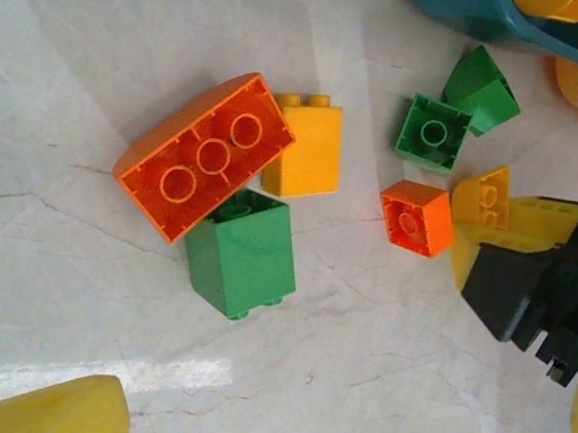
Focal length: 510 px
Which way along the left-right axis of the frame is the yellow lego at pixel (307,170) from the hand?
left
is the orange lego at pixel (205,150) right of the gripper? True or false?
false
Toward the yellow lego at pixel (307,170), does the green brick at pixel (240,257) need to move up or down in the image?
up
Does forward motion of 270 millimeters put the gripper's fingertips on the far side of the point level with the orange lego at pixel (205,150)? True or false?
true
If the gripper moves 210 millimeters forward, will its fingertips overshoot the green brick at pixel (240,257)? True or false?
true
